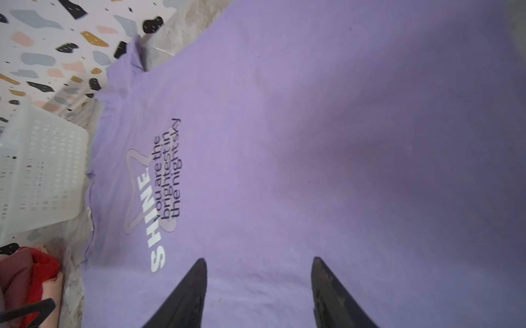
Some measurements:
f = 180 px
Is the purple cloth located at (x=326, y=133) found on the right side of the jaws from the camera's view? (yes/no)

yes

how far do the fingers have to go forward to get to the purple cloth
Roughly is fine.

around 9 centimeters

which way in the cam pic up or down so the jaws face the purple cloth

up

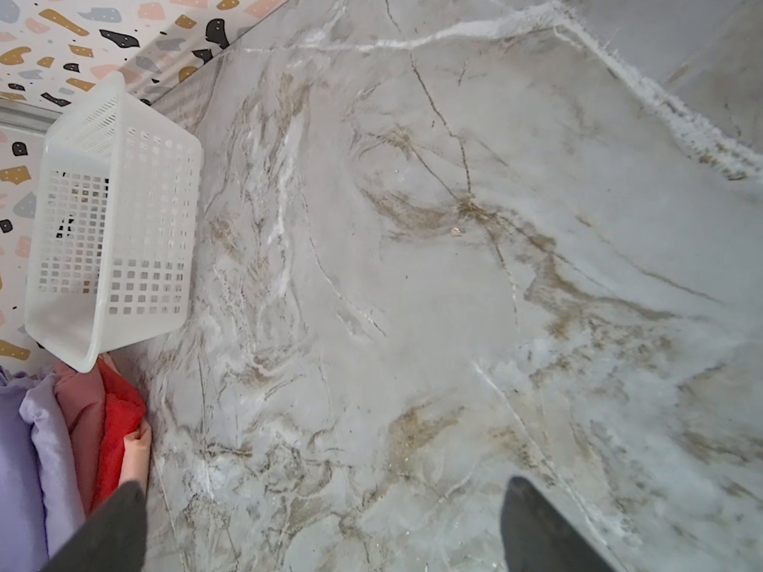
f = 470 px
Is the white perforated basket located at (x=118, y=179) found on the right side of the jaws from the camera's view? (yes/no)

no

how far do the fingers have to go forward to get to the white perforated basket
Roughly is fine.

around 32 centimeters

